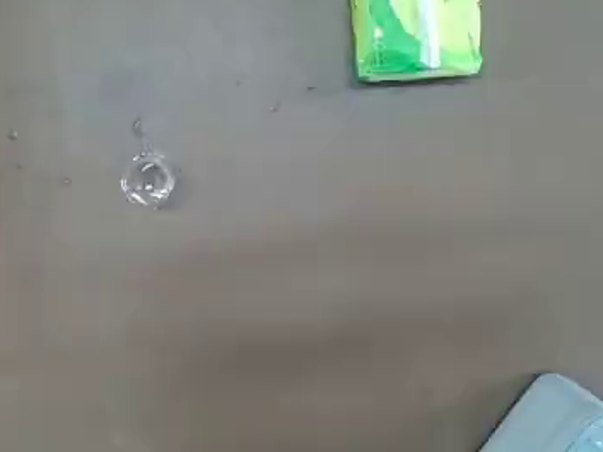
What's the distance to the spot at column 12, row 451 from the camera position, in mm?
Depth: 602 mm.
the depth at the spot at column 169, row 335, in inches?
About 23.4 in.
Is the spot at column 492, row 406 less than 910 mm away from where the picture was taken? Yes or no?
Yes
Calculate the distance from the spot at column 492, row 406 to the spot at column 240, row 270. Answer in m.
I'd say 0.277 m.
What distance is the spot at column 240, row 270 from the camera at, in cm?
Somewhere near 59.1 cm.
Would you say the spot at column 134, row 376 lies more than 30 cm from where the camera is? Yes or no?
Yes
